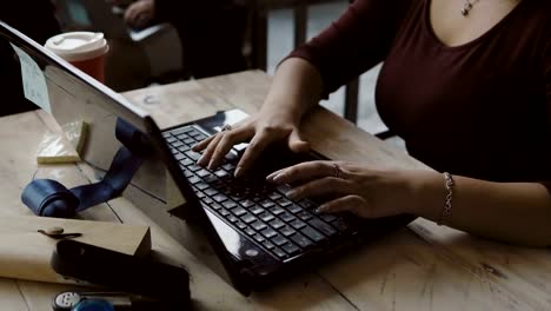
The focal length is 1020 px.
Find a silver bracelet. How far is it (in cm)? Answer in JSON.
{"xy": [447, 199], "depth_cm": 117.8}
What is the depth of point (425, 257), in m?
1.135
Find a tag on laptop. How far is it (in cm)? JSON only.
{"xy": [33, 80], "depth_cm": 125.3}
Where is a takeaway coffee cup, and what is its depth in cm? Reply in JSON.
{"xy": [81, 51], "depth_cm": 135.3}
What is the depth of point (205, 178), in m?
1.237
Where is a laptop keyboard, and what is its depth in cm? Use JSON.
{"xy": [254, 202], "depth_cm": 117.7}
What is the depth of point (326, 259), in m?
1.108
